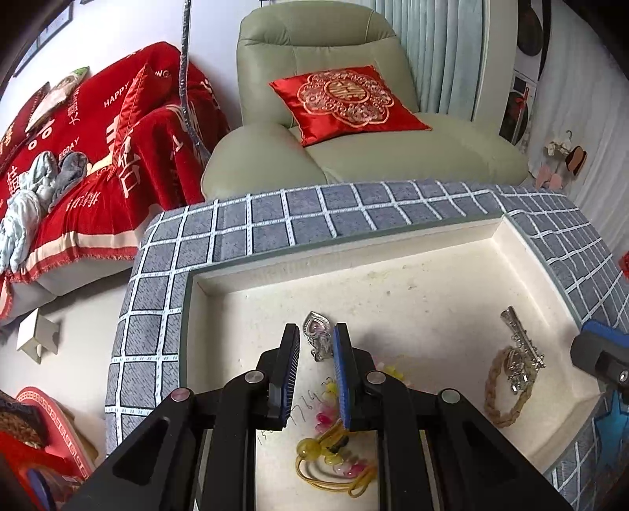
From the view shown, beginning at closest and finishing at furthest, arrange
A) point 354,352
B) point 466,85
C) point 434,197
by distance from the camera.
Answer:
point 354,352, point 434,197, point 466,85

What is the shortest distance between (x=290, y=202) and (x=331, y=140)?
0.441 meters

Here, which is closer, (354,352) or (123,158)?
(354,352)

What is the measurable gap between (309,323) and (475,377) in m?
0.123

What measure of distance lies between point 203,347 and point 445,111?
1.221 m

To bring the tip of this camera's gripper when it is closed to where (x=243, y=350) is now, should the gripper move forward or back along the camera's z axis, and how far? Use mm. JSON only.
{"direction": "forward", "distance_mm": 21}

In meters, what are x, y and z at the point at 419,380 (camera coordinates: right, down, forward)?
(0.065, 0.071, 0.133)

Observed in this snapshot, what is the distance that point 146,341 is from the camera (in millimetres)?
152

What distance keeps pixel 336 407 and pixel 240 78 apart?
1086mm

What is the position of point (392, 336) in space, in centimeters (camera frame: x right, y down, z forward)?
(5.1, 4.5, 15.4)

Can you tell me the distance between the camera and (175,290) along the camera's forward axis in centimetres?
18.6

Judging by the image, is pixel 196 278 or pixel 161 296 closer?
pixel 196 278

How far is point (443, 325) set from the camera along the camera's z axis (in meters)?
0.155

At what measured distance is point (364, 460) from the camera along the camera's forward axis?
102 mm

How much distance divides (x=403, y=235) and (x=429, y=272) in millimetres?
40

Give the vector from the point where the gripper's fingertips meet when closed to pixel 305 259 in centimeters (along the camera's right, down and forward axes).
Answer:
(-0.8, -4.2, 4.2)

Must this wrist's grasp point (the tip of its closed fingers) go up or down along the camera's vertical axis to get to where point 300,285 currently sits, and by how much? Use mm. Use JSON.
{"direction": "up", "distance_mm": 22}

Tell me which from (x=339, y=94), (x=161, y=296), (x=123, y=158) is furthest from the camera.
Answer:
(x=339, y=94)

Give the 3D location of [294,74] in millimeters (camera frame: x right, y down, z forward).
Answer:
(-86, -737, 701)

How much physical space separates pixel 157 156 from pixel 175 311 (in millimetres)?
535

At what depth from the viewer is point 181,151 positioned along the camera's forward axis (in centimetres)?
50.2

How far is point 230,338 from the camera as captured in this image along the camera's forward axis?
0.515 ft

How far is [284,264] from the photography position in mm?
171

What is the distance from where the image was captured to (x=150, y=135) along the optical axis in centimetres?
43.4

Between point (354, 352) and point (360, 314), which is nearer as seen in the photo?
point (354, 352)

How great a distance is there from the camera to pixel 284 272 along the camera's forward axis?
0.583 ft

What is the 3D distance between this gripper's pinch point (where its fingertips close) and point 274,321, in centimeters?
4.5
